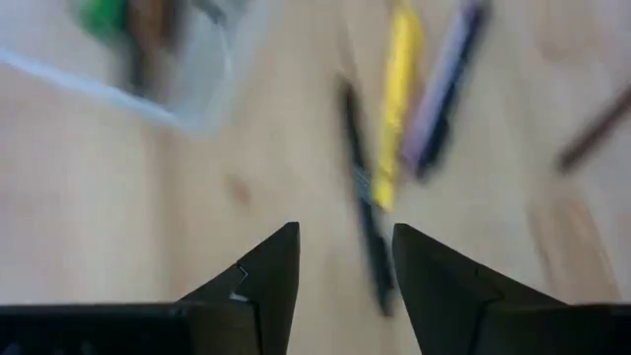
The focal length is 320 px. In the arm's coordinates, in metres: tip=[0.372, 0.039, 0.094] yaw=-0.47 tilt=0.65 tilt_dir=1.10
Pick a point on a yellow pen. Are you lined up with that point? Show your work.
Yellow pen: pixel (406, 38)
Where the gripper would land if lowered vertically: (336, 255)
Error right in the image ≈ 0.053 m
Error up in the image ≈ 0.151 m
Image right, in the arm's axes = (cos(yaw), sin(yaw)) = (cos(-0.47), sin(-0.47)) = (0.892, -0.453)
Image up, in the arm's axes = (-sin(yaw), cos(yaw)) = (0.453, 0.892)
Move = error right · image right + error up · image up = 0.053 · (0.892, -0.453) + 0.151 · (0.453, 0.892) = (0.116, 0.111) m
New position = tip + move = (0.372, 0.039) + (0.116, 0.111) = (0.488, 0.150) m
Distance to move = √(0.116² + 0.111²) = 0.161 m
Lined up (within 0.02 m)? 0.161 ≥ 0.02, so no
